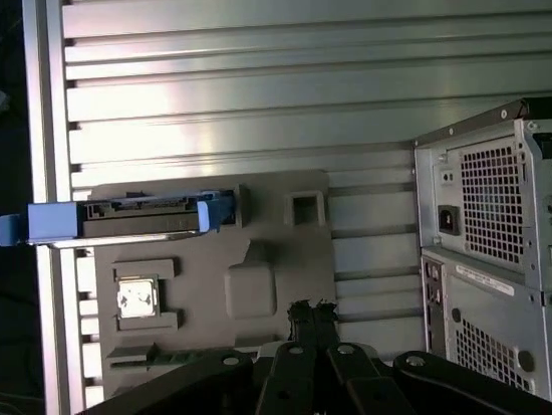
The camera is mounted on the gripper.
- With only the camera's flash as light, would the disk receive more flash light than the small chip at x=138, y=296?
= yes
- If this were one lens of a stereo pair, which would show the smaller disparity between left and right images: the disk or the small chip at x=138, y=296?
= the small chip
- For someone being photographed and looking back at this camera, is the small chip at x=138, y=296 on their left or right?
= right
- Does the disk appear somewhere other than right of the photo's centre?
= yes
